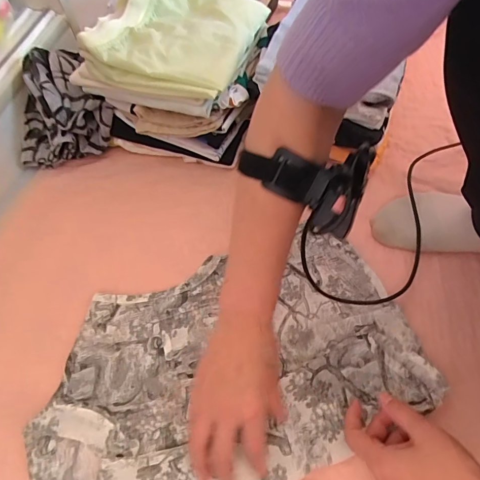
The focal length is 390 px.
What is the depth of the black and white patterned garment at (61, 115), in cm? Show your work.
Edges: (59, 49), (59, 166)
Physical size ~ 16.9 cm
Apparent size = 166 - 49 = 117 px
Depth = focal length * physical size / apparent size = 390 * 16.9 / 117 = 56.3 cm
